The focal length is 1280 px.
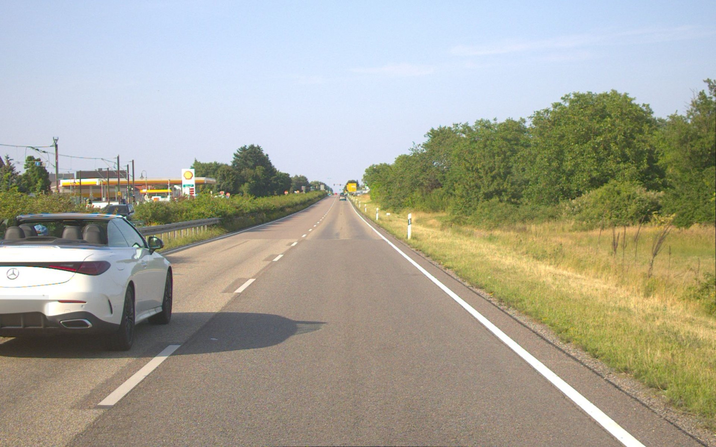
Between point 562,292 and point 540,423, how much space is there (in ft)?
44.1

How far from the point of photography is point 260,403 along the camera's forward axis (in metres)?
9.53

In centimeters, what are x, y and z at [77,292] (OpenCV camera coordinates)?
(-237, 62, 1090)

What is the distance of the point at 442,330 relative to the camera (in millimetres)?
15040

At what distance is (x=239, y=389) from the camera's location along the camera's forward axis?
34.0ft

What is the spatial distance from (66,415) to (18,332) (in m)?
1.96

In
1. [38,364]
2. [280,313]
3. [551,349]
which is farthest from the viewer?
[280,313]

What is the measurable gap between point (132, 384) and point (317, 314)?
6523mm

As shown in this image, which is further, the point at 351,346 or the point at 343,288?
the point at 343,288

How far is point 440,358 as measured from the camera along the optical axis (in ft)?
40.7

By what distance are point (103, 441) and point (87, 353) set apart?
11.7 ft

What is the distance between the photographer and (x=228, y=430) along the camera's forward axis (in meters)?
8.46

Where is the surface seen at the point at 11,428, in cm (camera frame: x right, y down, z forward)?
(-231, 139, 855)

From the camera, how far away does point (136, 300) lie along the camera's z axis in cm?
1271

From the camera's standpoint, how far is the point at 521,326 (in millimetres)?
15634

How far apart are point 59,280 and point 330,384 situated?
247cm

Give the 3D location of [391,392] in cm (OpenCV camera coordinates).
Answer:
(28, 138, 1024)

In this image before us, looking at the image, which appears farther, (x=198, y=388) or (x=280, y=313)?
(x=280, y=313)

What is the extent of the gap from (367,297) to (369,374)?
8803 mm

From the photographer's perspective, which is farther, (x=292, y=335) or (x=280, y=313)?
(x=280, y=313)

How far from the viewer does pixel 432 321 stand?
16.1m

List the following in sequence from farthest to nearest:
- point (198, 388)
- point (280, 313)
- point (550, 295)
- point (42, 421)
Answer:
1. point (550, 295)
2. point (280, 313)
3. point (198, 388)
4. point (42, 421)

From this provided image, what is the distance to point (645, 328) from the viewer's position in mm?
15353
